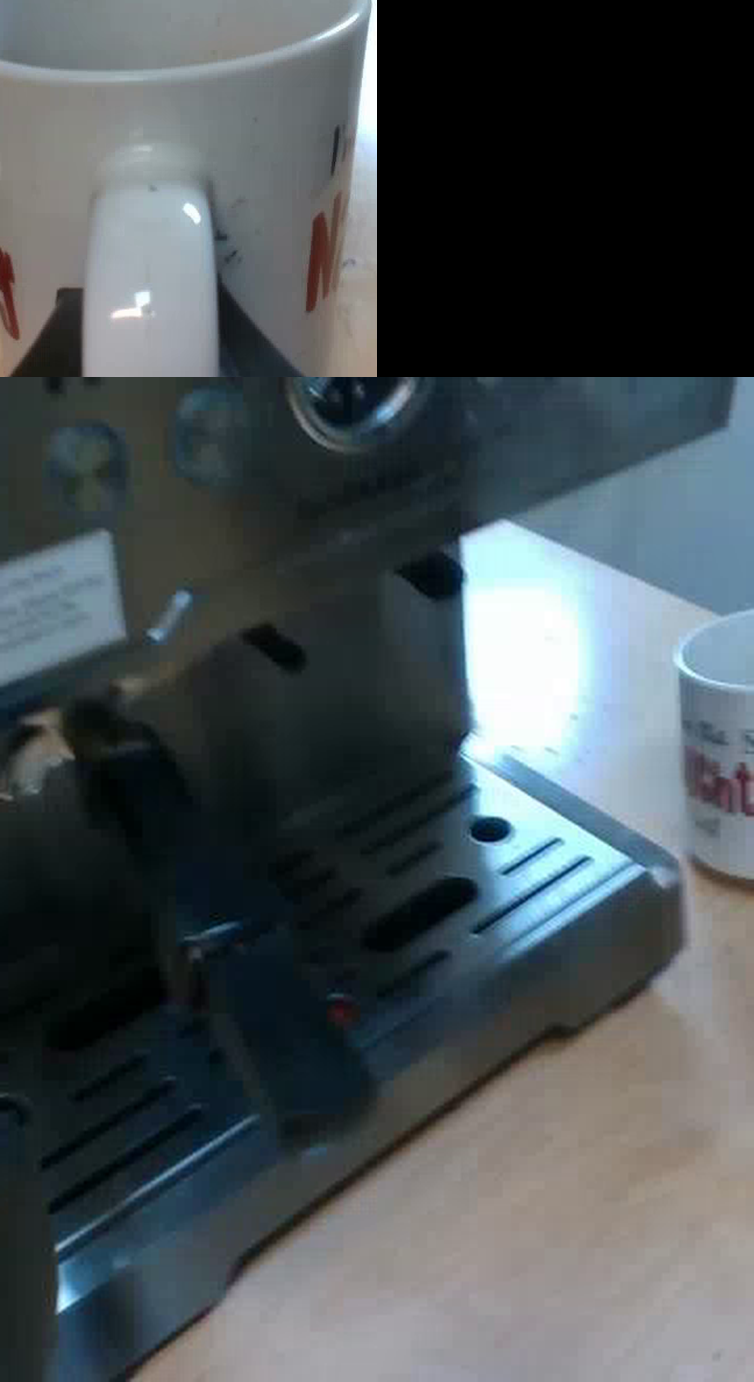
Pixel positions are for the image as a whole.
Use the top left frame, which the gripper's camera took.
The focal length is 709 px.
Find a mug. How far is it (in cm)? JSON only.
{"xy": [154, 92], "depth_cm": 10.8}
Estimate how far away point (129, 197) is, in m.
0.10
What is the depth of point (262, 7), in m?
0.17
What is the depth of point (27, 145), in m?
0.12
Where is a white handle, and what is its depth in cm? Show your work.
Pixel: (148, 278)
Endpoints: (83, 311), (217, 311)
Apparent size = 217 - 83 = 134 px
Physical size ≈ 1.7 cm
Distance = focal length × physical size / apparent size = 709 × 1.7 / 134 = 9.0 cm
